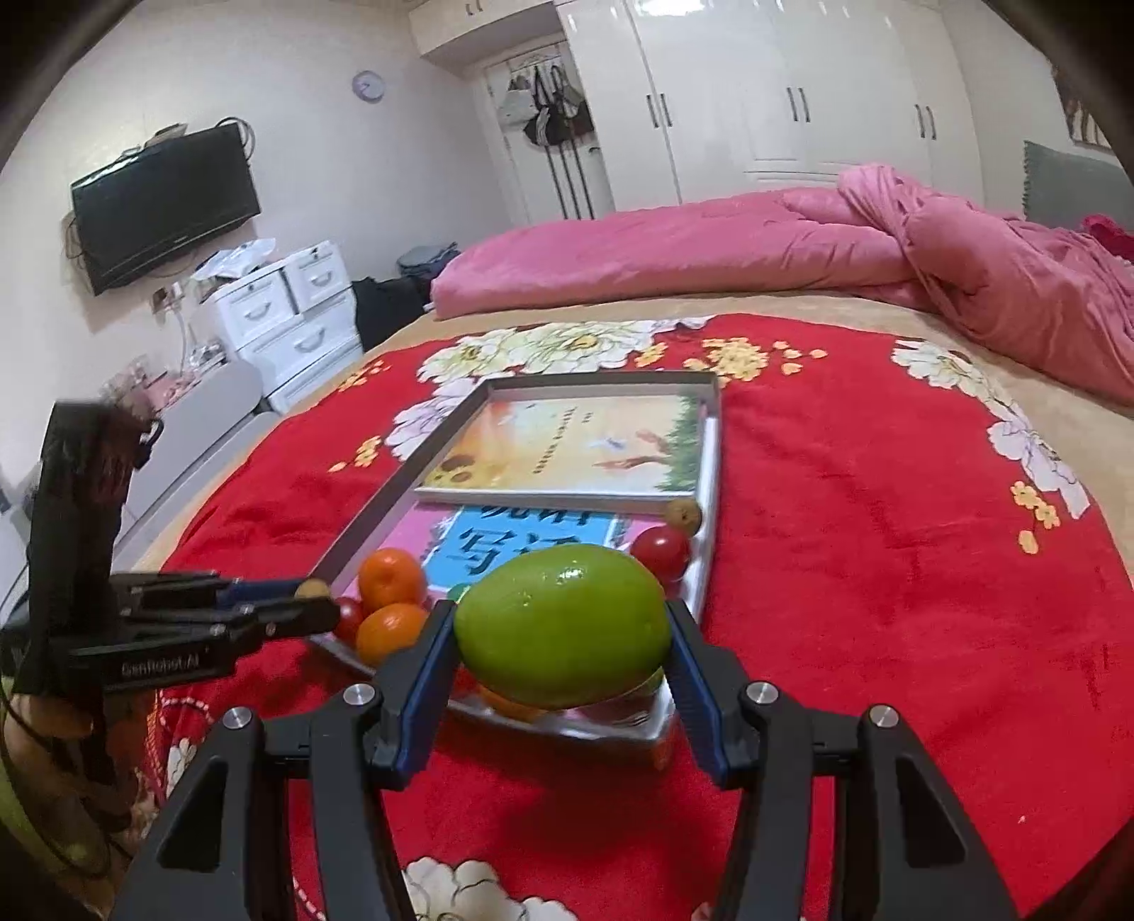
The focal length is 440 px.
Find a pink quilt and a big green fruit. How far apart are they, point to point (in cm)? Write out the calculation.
Pink quilt: at (709, 249), depth ≈ 59.9 cm
Big green fruit: at (562, 625), depth ≈ 9.6 cm
Difference in the image plane ≈ 49.5 cm
Depth difference = 59.9 - 9.6 = 50.3 cm
Straight-line distance = √(difference in the image plane² + depth difference²) = √(49.5² + 50.3²) = 70.6 cm
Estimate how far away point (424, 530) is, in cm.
30.0
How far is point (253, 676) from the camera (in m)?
0.22
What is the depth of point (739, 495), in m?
0.26
